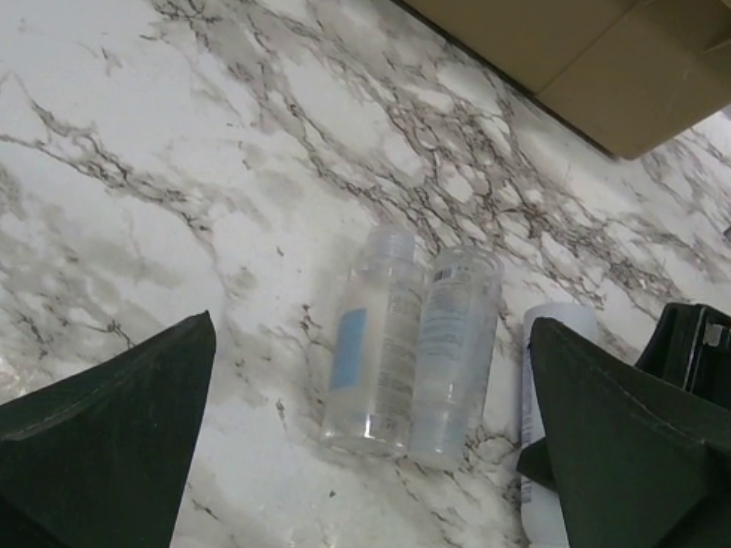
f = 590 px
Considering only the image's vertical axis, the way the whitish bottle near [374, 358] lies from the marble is down.
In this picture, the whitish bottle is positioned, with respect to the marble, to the right.
